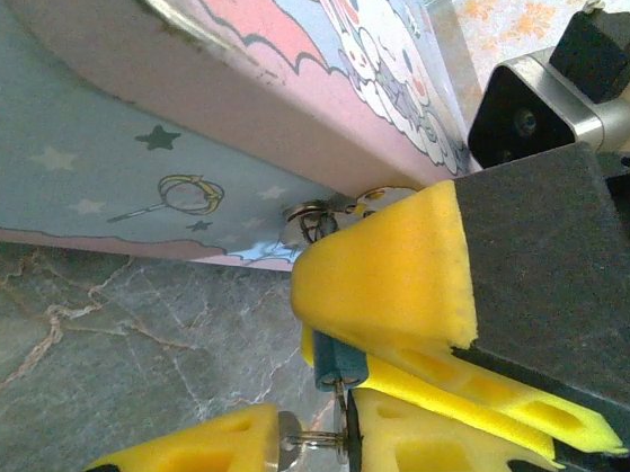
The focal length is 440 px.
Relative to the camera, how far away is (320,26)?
3.25 inches

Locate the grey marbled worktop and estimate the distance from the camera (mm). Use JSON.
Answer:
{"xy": [87, 349], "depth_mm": 116}

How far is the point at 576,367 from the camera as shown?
2.73 inches

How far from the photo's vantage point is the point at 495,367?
2.86 inches

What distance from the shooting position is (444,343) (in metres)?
0.074

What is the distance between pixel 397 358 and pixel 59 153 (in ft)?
0.224

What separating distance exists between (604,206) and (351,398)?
61 mm

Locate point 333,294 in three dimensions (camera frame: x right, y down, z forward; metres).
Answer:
(0.004, 0.012, 0.087)

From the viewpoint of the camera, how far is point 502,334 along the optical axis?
7.3 cm

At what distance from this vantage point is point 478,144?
0.172 meters

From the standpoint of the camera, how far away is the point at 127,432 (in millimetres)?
118

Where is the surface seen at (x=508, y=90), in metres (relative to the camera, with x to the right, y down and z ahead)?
(0.064, -0.048, 0.148)

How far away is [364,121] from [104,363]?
3.70 inches

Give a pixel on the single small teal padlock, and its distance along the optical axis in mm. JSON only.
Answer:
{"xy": [340, 363], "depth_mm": 92}

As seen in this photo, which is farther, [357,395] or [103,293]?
[103,293]

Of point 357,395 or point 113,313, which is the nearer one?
point 357,395

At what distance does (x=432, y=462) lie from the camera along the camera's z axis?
0.064 metres

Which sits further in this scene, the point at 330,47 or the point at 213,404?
the point at 213,404

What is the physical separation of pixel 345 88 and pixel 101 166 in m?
0.046
